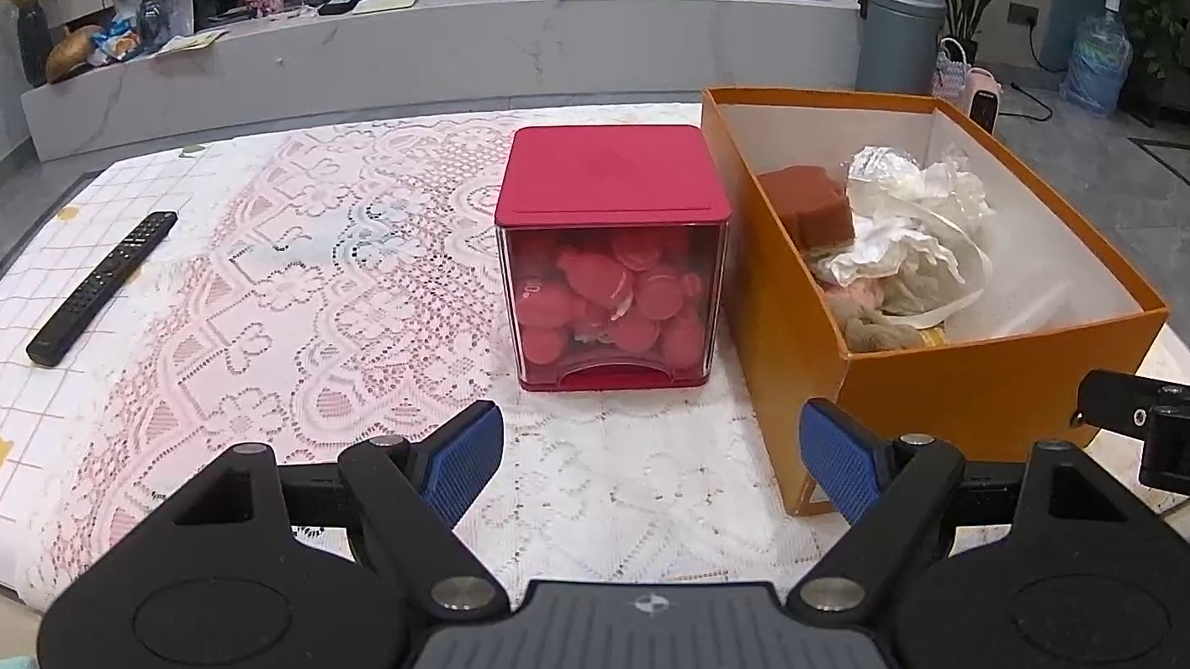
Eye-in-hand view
To grasp the red cube container, the gripper must open about 11 centimetres.
Of the black remote at (135, 247) and the red cube container, the one sitting further away is the black remote.
The 3D distance between the black remote at (135, 247) and the red cube container at (612, 217) comes to 48 centimetres.
